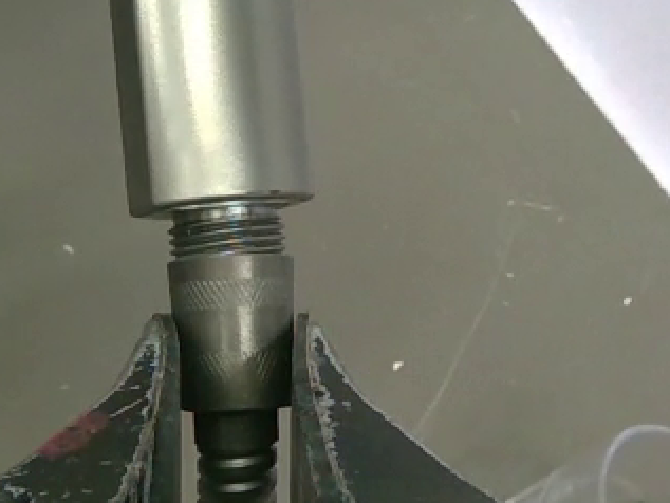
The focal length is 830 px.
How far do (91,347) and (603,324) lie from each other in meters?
0.299

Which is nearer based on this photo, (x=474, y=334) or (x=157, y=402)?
(x=157, y=402)

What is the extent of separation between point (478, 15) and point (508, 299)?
0.238 m

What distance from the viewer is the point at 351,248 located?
1.371ft

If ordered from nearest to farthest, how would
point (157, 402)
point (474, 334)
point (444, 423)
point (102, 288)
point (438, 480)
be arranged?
1. point (438, 480)
2. point (157, 402)
3. point (102, 288)
4. point (444, 423)
5. point (474, 334)

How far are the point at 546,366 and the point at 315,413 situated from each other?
365 mm

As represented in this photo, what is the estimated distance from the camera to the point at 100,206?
1.161ft

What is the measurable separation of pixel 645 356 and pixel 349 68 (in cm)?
23.9

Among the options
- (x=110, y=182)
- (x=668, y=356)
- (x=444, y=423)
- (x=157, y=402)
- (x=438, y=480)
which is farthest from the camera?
(x=668, y=356)

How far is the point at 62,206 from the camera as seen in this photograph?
34.4cm

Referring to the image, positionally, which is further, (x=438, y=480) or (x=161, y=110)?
(x=161, y=110)

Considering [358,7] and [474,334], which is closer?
[474,334]

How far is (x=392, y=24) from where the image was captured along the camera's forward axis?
534 millimetres

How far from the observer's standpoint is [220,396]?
0.136m

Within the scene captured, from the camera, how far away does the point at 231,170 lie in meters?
0.137

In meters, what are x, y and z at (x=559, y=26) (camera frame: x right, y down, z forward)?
(0.169, -0.171, 0.637)

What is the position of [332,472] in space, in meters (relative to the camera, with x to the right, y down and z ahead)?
(0.000, 0.022, 0.085)

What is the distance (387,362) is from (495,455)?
0.221ft

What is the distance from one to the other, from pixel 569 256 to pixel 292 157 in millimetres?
387

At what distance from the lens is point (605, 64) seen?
24.79 inches

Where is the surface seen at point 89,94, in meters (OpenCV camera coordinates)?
(-0.116, -0.074, 0.381)

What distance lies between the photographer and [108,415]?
98mm

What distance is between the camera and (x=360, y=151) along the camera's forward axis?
17.98 inches
